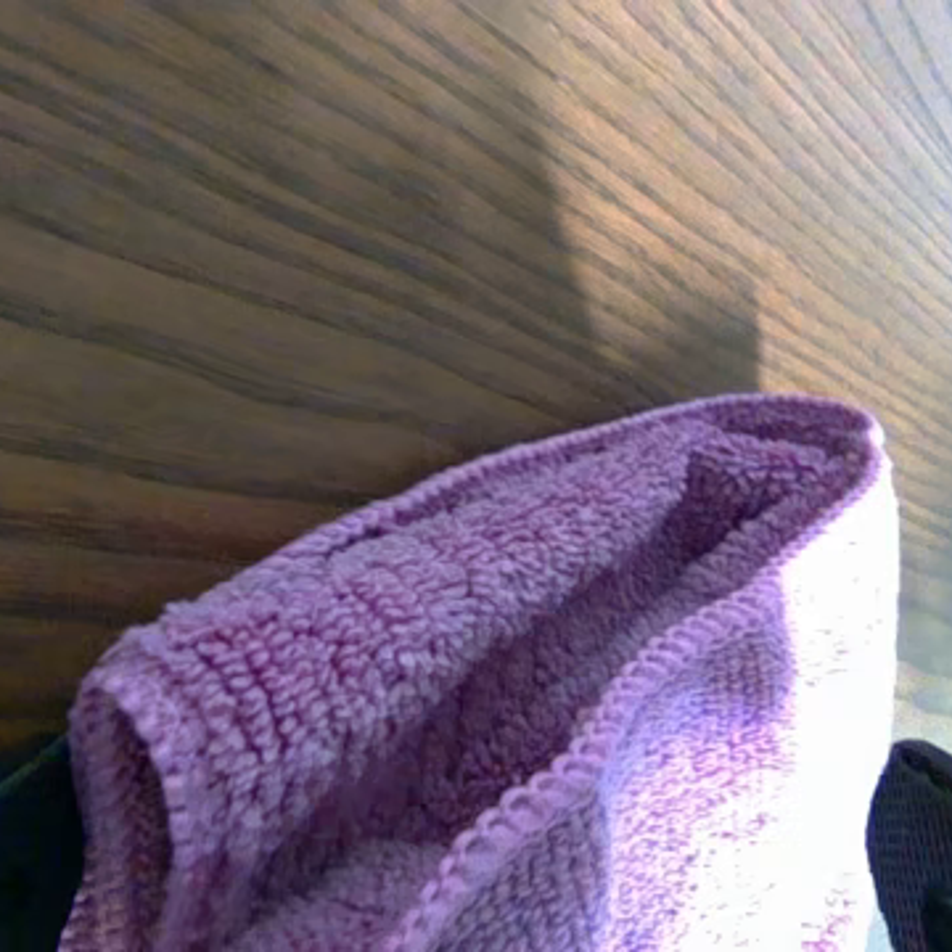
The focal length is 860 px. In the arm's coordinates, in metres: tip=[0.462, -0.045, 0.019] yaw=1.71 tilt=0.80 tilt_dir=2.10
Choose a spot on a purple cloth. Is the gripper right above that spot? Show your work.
Purple cloth: at (506, 731)
Where the gripper would land: (461, 781)
Gap right in the image ≈ 0.012 m
Gap up in the image ≈ 0.000 m
Image right, in the arm's axes = (cos(yaw), sin(yaw)) = (cos(1.71), sin(1.71)) = (-0.139, 0.990)
Image up, in the arm's axes = (-sin(yaw), cos(yaw)) = (-0.990, -0.139)
Move = gap right × image right + gap up × image up = 0.012 × (-0.139, 0.990) + 0.000 × (-0.990, -0.139) = (-0.002, 0.012) m
New position = tip + move = (0.462, -0.045) + (-0.002, 0.012) = (0.460, -0.033) m
Distance to move = √((-0.002)² + 0.012²) = 0.012 m
Lined up (within 0.02 m)? 0.012 < 0.02, so yes
